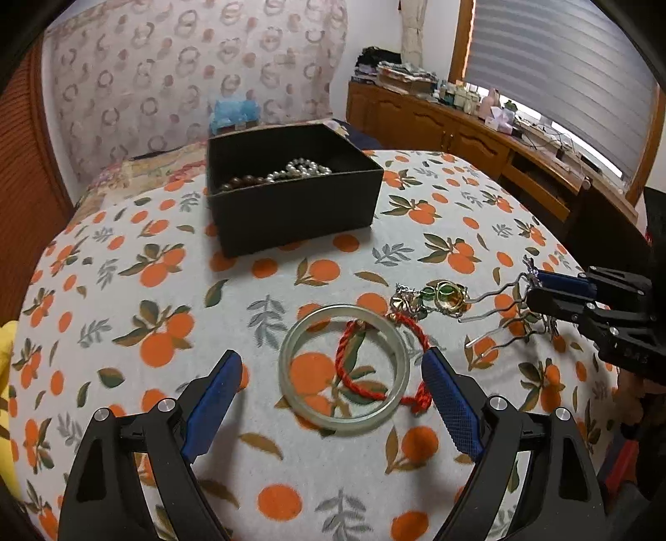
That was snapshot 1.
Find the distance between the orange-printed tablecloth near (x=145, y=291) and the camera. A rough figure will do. 16 cm
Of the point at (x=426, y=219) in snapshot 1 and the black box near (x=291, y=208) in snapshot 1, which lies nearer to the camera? the black box near (x=291, y=208) in snapshot 1
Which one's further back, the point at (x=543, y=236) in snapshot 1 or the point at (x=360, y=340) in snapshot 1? the point at (x=543, y=236) in snapshot 1
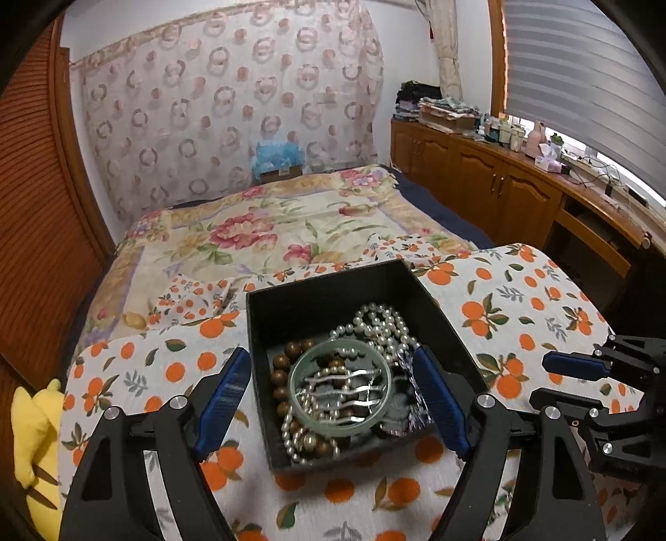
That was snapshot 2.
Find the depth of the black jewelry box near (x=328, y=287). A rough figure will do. 20 cm
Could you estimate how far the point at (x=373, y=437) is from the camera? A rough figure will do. 15 cm
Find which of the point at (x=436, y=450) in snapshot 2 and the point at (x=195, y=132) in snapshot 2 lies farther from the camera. the point at (x=195, y=132) in snapshot 2
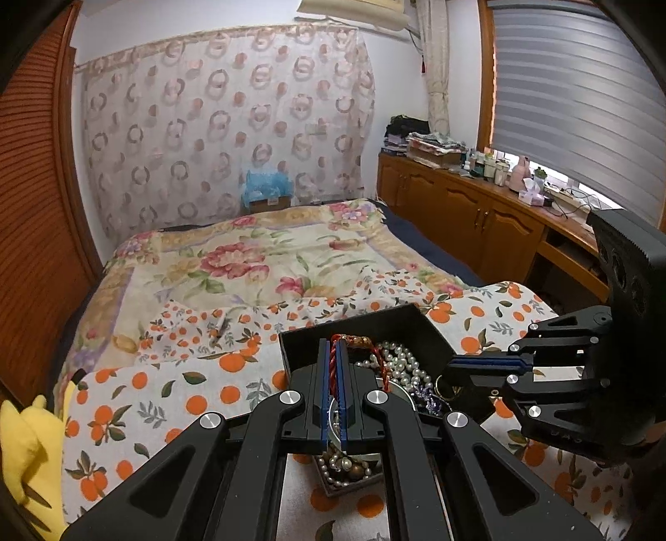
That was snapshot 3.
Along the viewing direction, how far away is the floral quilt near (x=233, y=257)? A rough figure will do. 95 cm
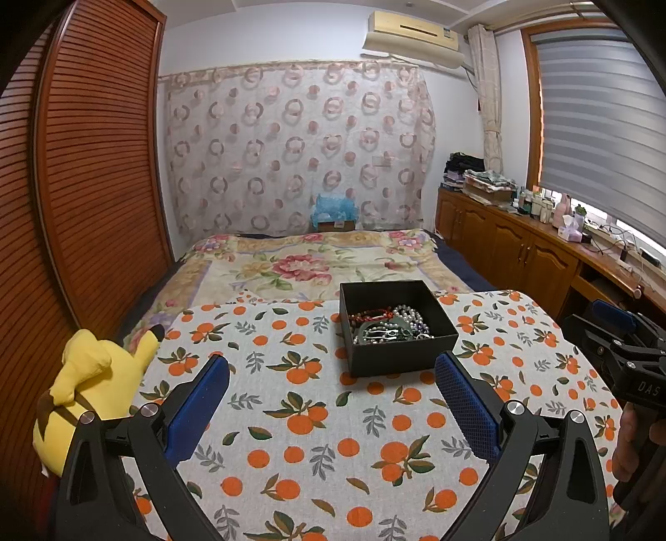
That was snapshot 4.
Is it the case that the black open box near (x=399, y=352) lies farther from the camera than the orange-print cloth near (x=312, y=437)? yes
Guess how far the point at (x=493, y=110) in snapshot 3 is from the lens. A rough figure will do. 128 cm
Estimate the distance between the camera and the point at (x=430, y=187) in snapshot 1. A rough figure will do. 29 cm
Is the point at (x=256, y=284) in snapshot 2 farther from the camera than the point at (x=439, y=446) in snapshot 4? yes
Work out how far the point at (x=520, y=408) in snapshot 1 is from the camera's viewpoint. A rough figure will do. 12 cm
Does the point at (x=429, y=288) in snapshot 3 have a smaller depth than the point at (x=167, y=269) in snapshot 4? yes
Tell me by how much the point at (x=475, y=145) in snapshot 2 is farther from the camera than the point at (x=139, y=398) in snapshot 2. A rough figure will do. 99 cm
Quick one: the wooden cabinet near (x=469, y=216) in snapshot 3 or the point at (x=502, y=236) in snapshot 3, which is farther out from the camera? the wooden cabinet near (x=469, y=216) in snapshot 3
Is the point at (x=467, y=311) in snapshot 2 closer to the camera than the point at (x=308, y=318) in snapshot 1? no
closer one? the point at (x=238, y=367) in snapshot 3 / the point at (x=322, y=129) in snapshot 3 the point at (x=238, y=367) in snapshot 3
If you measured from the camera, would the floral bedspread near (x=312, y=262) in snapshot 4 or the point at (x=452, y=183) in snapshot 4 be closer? the floral bedspread near (x=312, y=262) in snapshot 4
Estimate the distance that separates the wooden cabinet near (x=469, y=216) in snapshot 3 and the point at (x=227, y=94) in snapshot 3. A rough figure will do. 181 cm
